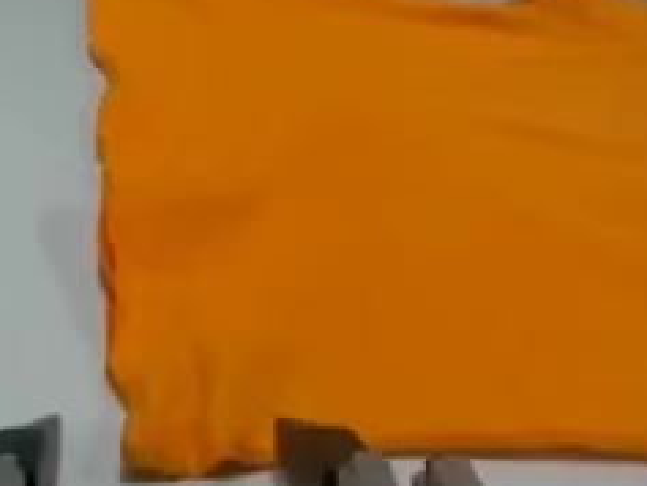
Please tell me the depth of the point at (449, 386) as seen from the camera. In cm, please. around 28.2 cm
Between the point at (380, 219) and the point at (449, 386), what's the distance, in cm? around 9.0 cm
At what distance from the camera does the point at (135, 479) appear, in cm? around 22.5 cm
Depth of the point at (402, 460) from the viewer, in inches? around 10.1 in
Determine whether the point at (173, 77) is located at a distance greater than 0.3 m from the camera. yes
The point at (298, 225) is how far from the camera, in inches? around 13.3 in
